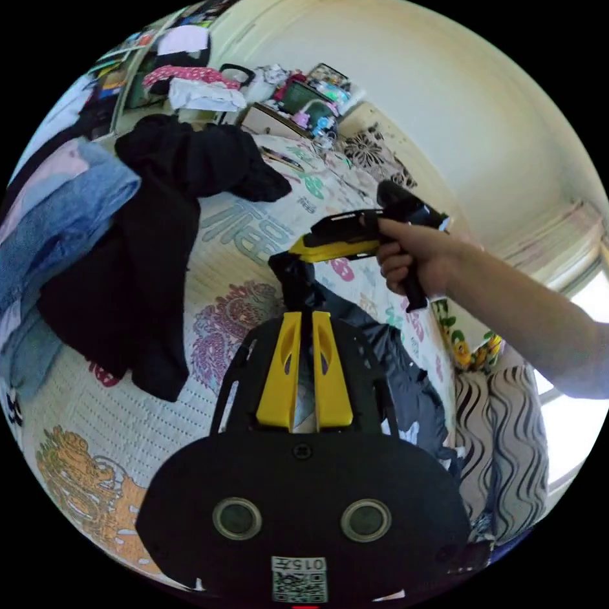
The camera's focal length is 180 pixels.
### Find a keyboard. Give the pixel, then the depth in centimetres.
No keyboard in view

